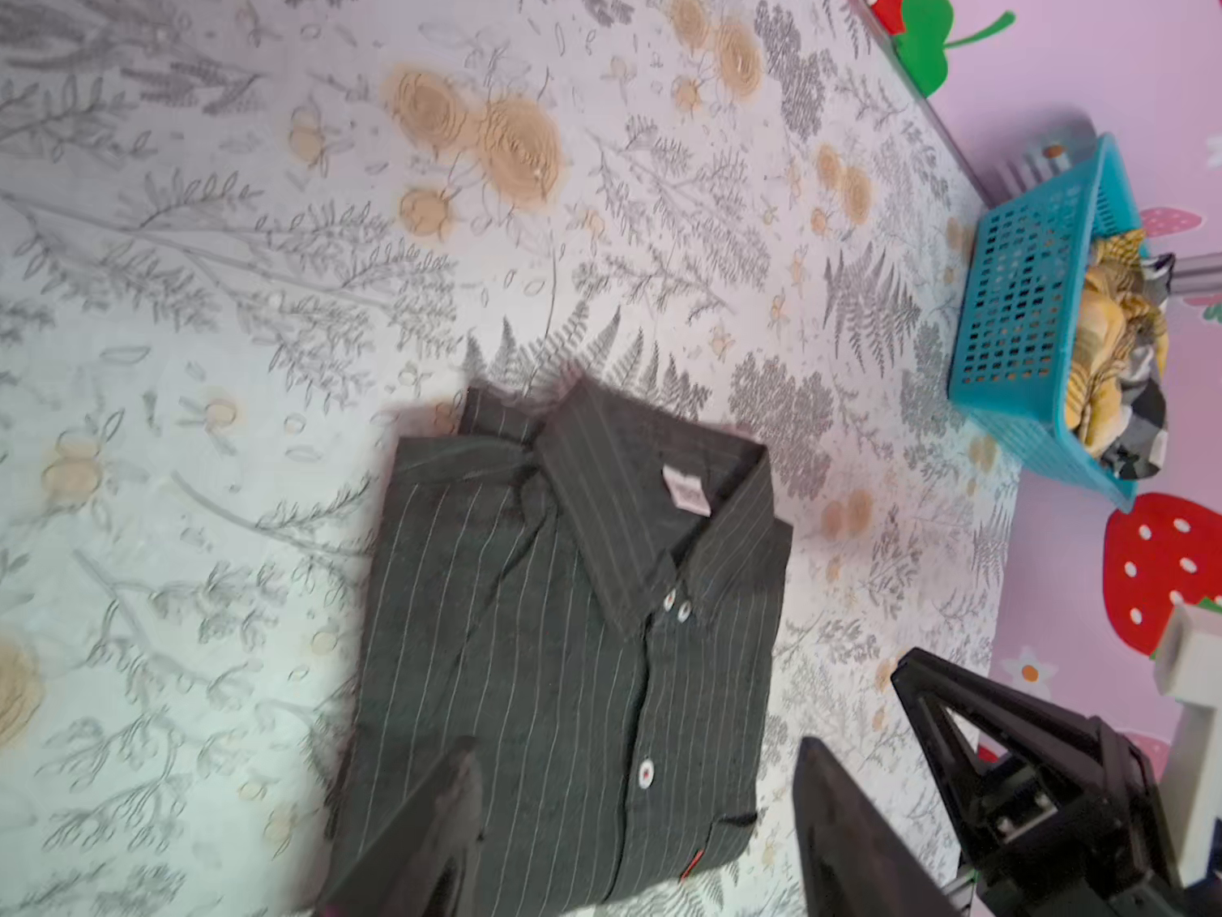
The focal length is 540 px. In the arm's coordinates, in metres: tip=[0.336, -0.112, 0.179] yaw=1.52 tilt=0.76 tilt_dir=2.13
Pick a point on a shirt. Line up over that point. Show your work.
Shirt: pixel (578, 610)
Going straight down, the gripper lands at: (398, 579)
Gap right in the picture ≈ 0.073 m
Gap up in the picture ≈ -0.024 m
Picture right, in the arm's axes = (cos(yaw), sin(yaw)) = (cos(1.52), sin(1.52)) = (0.051, 0.999)
Picture up, in the arm's axes = (-sin(yaw), cos(yaw)) = (-0.999, 0.051)
Move = gap right × picture right + gap up × picture up = 0.073 × (0.051, 0.999) + (-0.024) × (-0.999, 0.051) = (0.028, 0.072) m
Goal = tip + move = (0.336, -0.112) + (0.028, 0.072) = (0.364, -0.040) m
Length of the move = √(0.028² + 0.072²) = 0.077 m
Lined up before moving (within 0.02 m)? 0.077 ≥ 0.02, so no
